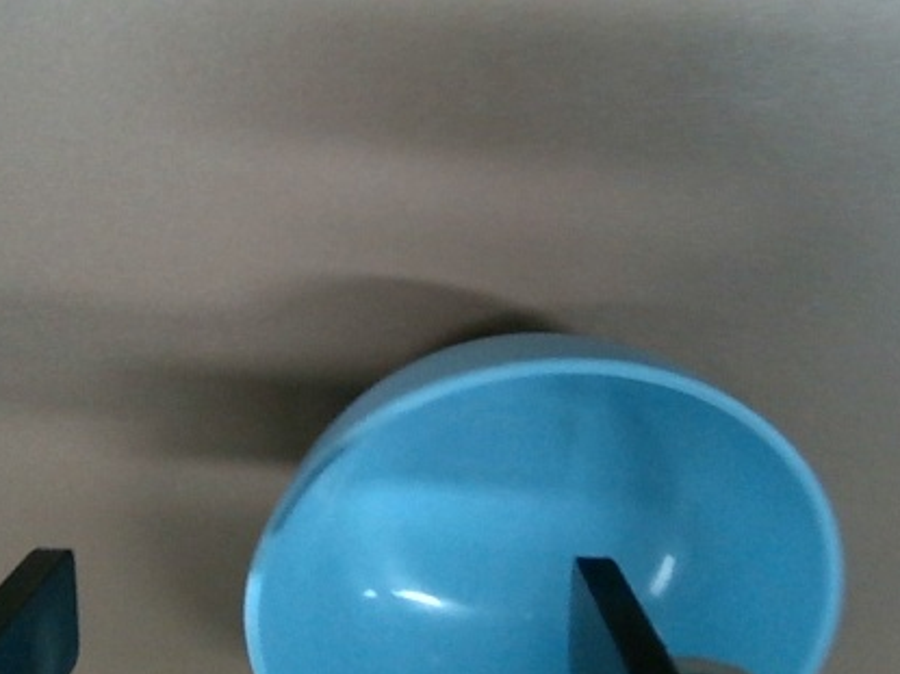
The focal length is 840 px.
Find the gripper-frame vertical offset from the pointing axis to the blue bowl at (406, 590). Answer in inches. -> Down by 1.3 inches.
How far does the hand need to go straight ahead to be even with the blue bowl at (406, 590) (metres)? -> Approximately 0.076 metres.
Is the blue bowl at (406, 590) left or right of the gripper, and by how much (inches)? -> Right by 0.7 inches.
